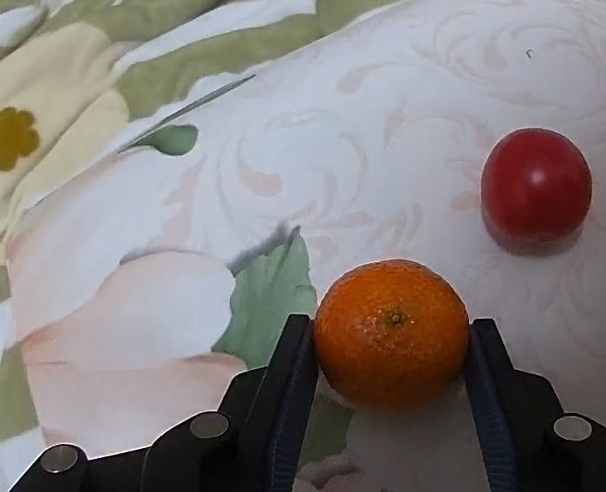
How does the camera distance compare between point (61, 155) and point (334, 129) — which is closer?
point (334, 129)

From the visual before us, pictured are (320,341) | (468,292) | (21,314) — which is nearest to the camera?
(320,341)

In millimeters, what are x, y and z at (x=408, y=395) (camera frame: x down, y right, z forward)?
(32, 22, 104)

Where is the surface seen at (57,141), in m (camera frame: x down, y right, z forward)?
(-0.095, -0.245, 0.455)

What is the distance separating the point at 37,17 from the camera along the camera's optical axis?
0.564 metres

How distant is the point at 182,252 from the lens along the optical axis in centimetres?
15.8

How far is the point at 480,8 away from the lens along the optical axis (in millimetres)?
178

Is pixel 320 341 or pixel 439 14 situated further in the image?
pixel 439 14

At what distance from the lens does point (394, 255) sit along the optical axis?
0.143 meters

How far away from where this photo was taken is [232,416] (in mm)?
87

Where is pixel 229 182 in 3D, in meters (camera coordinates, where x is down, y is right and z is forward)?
(-0.021, -0.024, 0.165)

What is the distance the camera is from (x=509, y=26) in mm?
171

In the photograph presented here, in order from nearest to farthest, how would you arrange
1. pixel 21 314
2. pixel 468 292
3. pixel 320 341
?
1. pixel 320 341
2. pixel 468 292
3. pixel 21 314

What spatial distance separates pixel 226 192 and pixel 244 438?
97mm

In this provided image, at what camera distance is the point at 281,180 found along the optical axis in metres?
0.162

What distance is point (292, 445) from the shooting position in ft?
0.290

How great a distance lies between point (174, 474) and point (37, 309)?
4.53 inches

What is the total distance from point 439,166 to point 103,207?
11.6 cm

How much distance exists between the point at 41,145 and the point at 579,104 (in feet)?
1.530

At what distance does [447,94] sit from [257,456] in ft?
0.436

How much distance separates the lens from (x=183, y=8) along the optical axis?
483 mm

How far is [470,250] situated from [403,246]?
1.9 cm

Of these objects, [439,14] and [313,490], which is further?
[439,14]
